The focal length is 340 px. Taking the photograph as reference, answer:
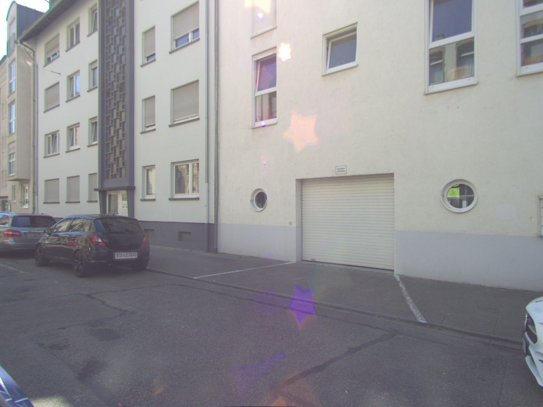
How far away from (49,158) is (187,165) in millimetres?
12820

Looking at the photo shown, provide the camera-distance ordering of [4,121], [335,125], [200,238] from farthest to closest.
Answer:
[4,121], [200,238], [335,125]

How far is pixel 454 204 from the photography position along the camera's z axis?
720cm

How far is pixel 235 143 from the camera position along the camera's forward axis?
10.9 meters

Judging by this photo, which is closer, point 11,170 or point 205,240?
point 205,240

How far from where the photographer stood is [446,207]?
7.19 meters

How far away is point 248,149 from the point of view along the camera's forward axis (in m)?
10.5

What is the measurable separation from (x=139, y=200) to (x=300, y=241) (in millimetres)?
7962

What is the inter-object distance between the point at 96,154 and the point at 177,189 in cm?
640

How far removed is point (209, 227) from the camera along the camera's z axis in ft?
38.1

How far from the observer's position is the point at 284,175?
9.67 metres

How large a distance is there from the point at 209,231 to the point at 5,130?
26.2 m

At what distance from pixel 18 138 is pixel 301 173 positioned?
22.1m

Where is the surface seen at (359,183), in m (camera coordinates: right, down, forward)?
(2.24, -0.49, 8.68)

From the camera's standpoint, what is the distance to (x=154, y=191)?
13.6 m

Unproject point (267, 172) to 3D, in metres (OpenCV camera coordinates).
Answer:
(-0.13, -0.89, 10.09)

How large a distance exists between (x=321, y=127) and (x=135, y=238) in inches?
219

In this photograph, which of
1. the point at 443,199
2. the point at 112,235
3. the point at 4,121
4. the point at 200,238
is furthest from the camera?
the point at 4,121

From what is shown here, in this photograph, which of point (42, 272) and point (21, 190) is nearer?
point (42, 272)

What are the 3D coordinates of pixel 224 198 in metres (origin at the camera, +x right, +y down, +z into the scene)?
(-1.57, -0.17, 11.17)

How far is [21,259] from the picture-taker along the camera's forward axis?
1057 cm

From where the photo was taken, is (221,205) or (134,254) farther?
(221,205)

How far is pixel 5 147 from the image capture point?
27.3m
